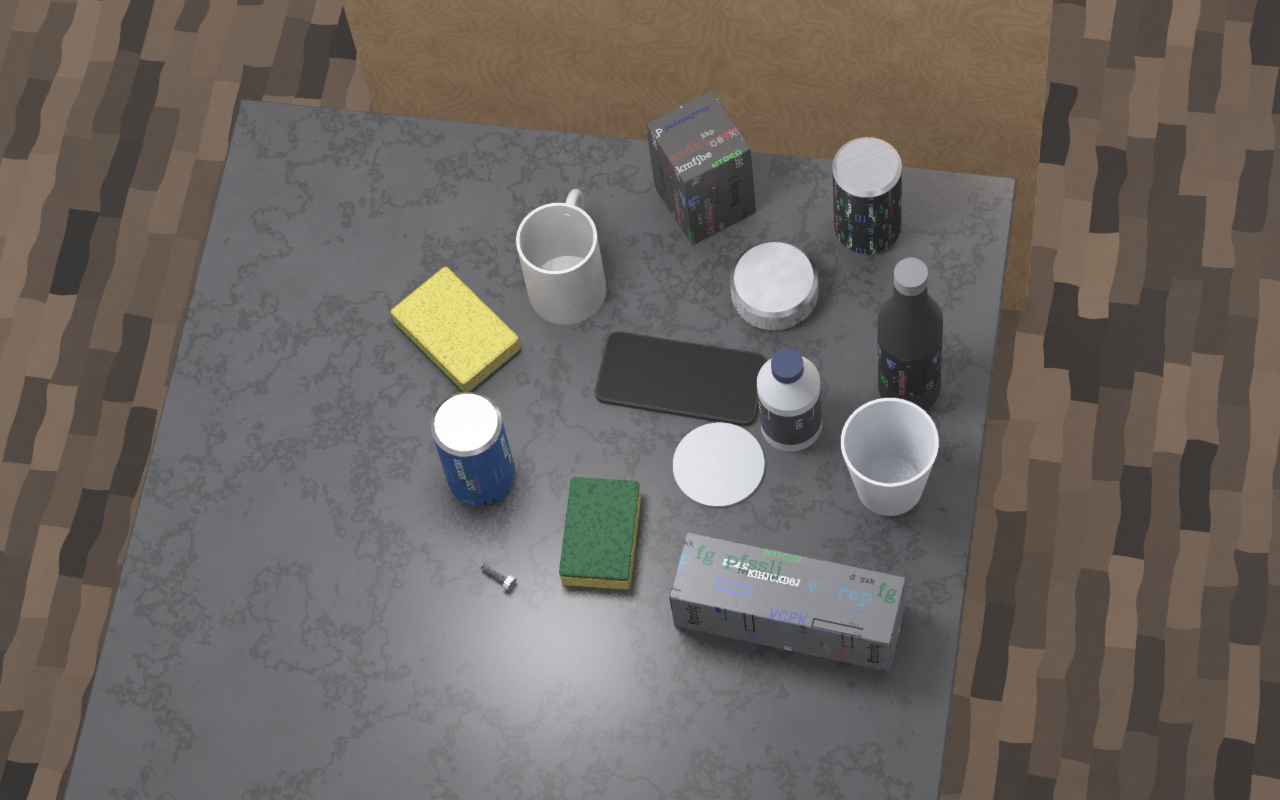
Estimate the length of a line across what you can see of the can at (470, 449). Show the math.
Real span ≈ 6.5 cm
Edges: (440, 459), (506, 438)
Span in the image = sqrt((506 - 440)^2 + (459 - 438)^2) = 69 px
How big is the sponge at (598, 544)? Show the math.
Real span ≈ 10.5 cm
Edges: (593, 586), (606, 479)
Span in the image = sqrt((606 - 593)^2 + (586 - 479)^2) = 108 px
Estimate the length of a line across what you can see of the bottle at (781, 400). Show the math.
Real span ≈ 5.8 cm
Edges: (758, 402), (820, 398)
Span in the image = sqrt((820 - 758)^2 + (402 - 398)^2) = 62 px
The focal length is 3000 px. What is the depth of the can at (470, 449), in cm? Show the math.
Distance from the camera = focal length * real span / span in the image = 3000 * 6.5 / 69 = 282.6 cm
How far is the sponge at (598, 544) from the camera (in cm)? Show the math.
Distance from the camera = focal length * real span / span in the image = 3000 * 10.5 / 108 = 291.7 cm
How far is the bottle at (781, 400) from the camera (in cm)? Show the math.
Distance from the camera = focal length * real span / span in the image = 3000 * 5.8 / 62 = 280.6 cm
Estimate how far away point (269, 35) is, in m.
4.179
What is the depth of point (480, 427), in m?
2.761
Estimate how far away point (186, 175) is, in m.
4.090
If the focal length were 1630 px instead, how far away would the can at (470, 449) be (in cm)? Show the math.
Distance from the camera = focal length * real span / span in the image = 1630 * 6.5 / 69 = 153.6 cm
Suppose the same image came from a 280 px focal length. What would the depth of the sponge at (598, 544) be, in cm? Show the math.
Distance from the camera = focal length * real span / span in the image = 280 * 10.5 / 108 = 27.2 cm
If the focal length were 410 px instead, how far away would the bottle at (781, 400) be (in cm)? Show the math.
Distance from the camera = focal length * real span / span in the image = 410 * 5.8 / 62 = 38.4 cm
